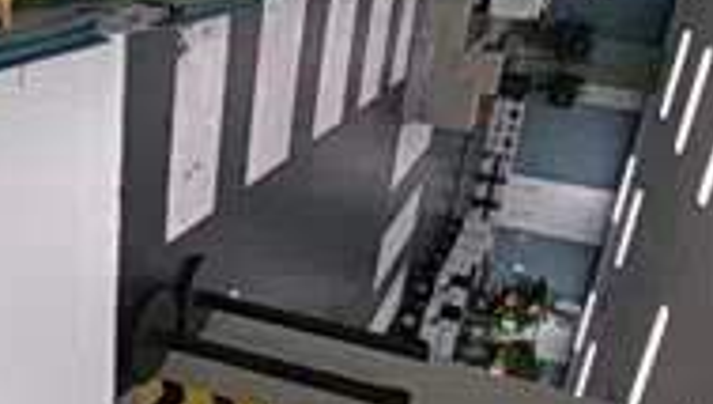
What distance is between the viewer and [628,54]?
14214 mm

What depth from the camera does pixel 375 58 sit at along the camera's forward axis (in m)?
5.305

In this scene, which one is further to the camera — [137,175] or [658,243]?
[658,243]

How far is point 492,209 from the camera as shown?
1474.4 centimetres

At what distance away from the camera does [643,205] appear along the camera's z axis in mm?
11778

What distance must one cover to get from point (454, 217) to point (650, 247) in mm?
3546

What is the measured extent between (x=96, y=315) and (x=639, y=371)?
355.93 inches

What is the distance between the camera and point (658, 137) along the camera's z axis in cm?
1228.4

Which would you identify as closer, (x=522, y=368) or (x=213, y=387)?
(x=213, y=387)

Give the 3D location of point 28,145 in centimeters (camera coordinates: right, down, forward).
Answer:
(-22.9, -4.1, 54.7)

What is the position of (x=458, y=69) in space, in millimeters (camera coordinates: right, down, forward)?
(823, -1114, 7371)

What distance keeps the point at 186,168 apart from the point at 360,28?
2280 millimetres

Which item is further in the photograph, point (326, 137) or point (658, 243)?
point (658, 243)

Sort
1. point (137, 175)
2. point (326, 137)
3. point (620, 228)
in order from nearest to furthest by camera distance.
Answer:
point (137, 175) < point (326, 137) < point (620, 228)

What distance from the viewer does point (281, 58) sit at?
347.2cm

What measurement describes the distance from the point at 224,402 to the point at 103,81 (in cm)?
214.6

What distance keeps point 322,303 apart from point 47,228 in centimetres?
481.5

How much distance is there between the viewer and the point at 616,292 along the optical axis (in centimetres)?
1194.0

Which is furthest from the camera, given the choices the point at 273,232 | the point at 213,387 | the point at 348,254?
the point at 348,254

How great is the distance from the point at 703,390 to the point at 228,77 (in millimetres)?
5119

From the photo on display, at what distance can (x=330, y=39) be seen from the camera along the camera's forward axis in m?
4.165

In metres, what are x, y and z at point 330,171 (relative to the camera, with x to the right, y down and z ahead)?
(-0.169, -0.169, 4.784)

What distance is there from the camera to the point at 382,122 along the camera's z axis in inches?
236.18
